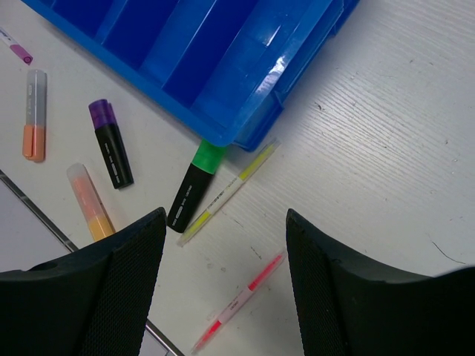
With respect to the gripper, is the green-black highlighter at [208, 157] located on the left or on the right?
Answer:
For the green-black highlighter at [208, 157], it's left.
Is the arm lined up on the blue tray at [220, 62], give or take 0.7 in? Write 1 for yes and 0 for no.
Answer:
0
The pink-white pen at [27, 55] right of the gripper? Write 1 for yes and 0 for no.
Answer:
0
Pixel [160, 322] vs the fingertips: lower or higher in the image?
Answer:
In the image, pixel [160, 322] appears lower than the fingertips.
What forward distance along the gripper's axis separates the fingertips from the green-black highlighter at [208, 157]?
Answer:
I'd say 12.2 cm.
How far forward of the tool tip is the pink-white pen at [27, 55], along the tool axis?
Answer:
29.6 cm from the fingertips.
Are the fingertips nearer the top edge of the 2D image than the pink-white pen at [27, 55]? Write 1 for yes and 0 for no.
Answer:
0.
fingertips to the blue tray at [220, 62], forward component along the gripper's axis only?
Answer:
Looks like 20.2 cm.
